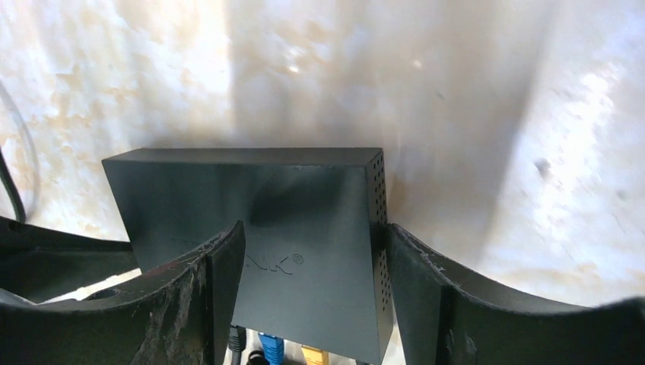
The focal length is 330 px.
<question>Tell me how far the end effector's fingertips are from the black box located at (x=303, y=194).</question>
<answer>0.023 m.</answer>
